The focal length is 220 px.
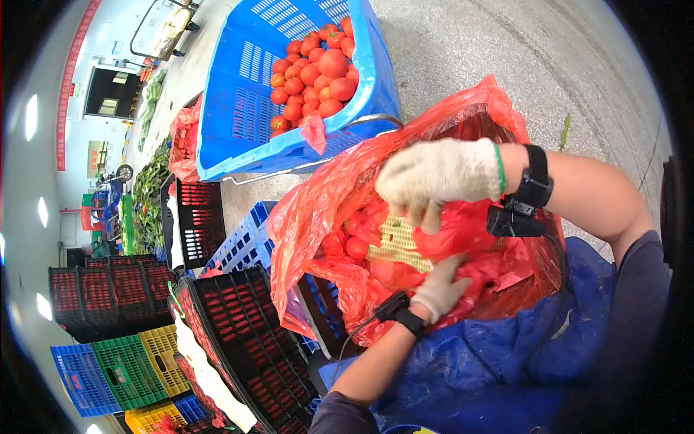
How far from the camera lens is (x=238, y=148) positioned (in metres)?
0.56

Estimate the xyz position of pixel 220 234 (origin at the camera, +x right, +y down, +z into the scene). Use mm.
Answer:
(-600, 109, 995)

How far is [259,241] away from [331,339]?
0.38m

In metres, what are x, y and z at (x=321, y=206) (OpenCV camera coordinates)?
(-0.033, -0.012, 0.407)

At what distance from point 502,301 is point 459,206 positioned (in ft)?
0.67

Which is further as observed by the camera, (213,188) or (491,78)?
(213,188)

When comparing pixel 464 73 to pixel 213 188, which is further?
pixel 213 188

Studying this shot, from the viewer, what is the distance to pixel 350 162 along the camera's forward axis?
34.9cm

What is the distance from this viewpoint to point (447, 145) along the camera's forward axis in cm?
18.1

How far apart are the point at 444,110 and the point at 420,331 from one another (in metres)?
0.36

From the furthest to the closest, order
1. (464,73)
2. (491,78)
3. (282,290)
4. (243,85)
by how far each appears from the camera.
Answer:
(243,85)
(464,73)
(282,290)
(491,78)

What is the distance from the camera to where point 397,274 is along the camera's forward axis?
1.599 ft

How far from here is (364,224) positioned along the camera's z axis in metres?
0.51

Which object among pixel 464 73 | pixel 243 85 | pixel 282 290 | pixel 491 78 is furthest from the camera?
pixel 243 85

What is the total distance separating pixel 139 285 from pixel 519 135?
183.7cm

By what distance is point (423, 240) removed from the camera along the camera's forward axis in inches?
16.34

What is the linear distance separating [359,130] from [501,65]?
52.3cm

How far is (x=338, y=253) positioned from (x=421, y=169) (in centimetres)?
40.1

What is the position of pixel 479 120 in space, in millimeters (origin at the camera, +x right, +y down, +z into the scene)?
(215, -142, 273)

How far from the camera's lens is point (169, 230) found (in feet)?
3.23

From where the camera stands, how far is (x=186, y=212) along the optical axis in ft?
2.85

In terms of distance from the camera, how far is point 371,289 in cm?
47.2
